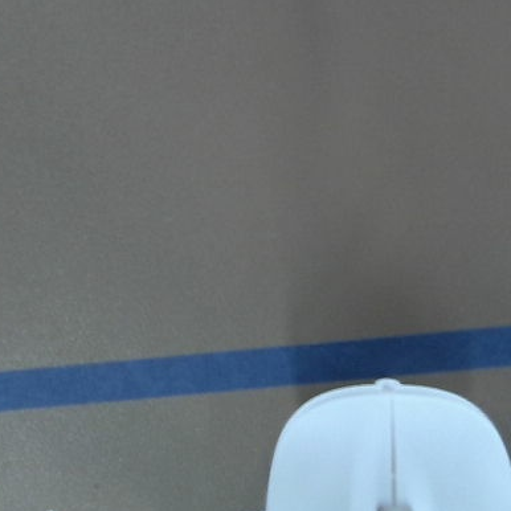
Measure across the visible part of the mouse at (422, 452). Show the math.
True size ≈ 5.3 cm
Opposite edges: (274, 452), (507, 452)
Apparent size = 507 - 274 = 233 px
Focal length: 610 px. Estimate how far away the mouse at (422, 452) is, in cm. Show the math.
Distance from the camera = focal length × true size / apparent size = 610 × 5.3 / 233 = 13.9 cm
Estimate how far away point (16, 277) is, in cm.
16.0
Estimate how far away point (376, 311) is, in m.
0.159
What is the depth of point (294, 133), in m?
0.155
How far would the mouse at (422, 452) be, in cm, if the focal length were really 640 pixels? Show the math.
Distance from the camera = focal length × true size / apparent size = 640 × 5.3 / 233 = 14.6 cm
